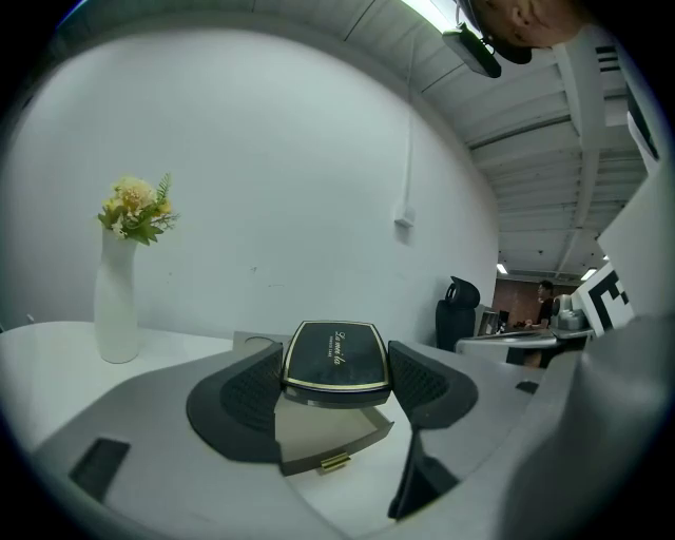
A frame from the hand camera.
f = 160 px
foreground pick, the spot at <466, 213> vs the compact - the compact
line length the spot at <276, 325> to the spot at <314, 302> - 0.144 m
